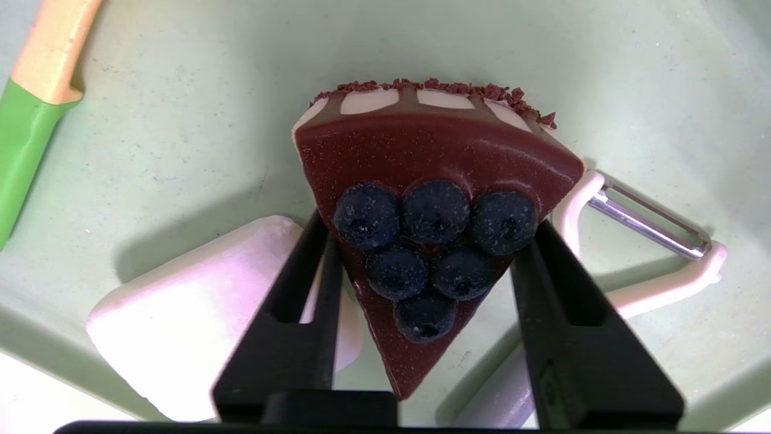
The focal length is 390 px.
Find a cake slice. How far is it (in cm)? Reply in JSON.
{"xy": [440, 167], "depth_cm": 9.4}
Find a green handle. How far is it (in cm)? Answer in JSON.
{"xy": [31, 116], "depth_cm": 11.8}
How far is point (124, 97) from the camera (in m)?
0.128
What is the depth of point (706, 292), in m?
0.154
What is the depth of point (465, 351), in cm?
16.8
